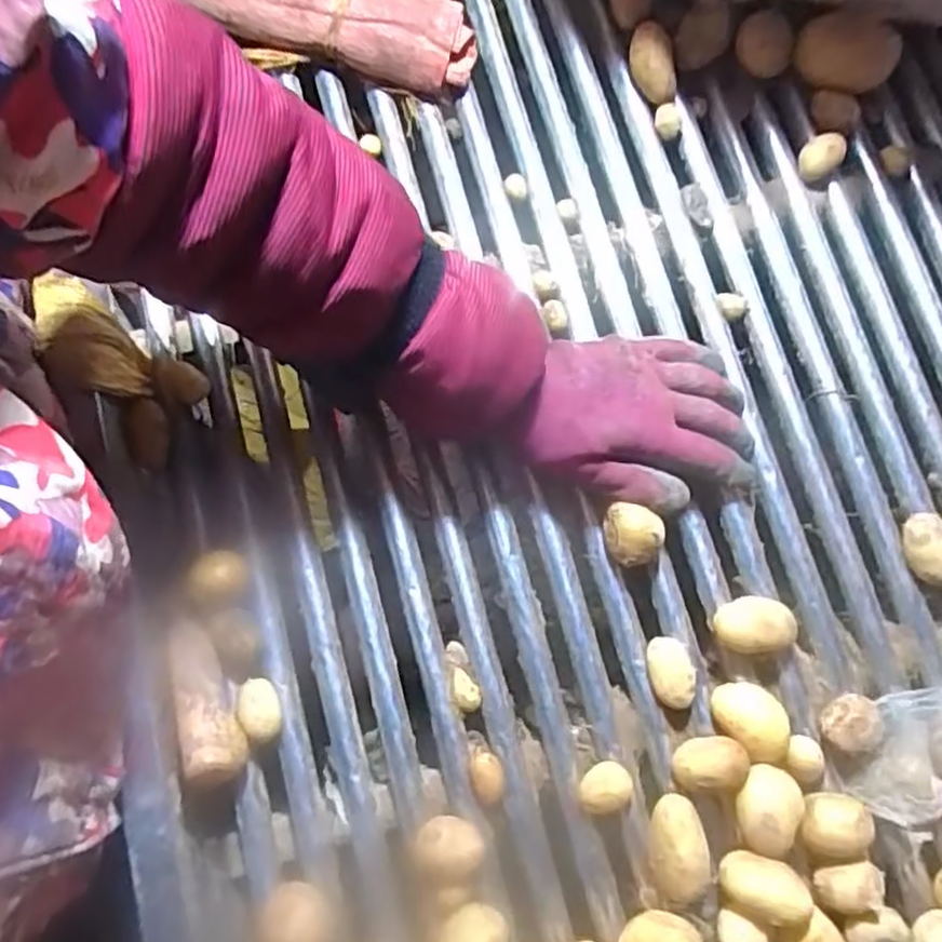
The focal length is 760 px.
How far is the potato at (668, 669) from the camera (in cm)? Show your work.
Edge pixels: (666, 636), (678, 711)
True span ≈ 4.6 cm
Span in the image = √((678 - 666)² + (711 - 636)²) = 76 px
Distance = focal length × true span / span in the image = 760 × 4.6 / 76 = 46.0 cm
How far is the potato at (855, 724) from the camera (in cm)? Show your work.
Edge pixels: (819, 724), (883, 724)
True span ≈ 3.9 cm
Span in the image = 883 - 819 = 64 px
Distance = focal length × true span / span in the image = 760 × 3.9 / 64 = 46.3 cm
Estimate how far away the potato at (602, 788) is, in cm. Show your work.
Edge pixels: (578, 788), (634, 788)
True span ≈ 3.3 cm
Span in the image = 634 - 578 = 56 px
Distance = focal length × true span / span in the image = 760 × 3.3 / 56 = 44.8 cm
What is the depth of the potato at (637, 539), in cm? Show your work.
Edge pixels: (630, 503), (630, 567)
True span ≈ 4.1 cm
Span in the image = 567 - 503 = 64 px
Distance = focal length × true span / span in the image = 760 × 4.1 / 64 = 48.7 cm
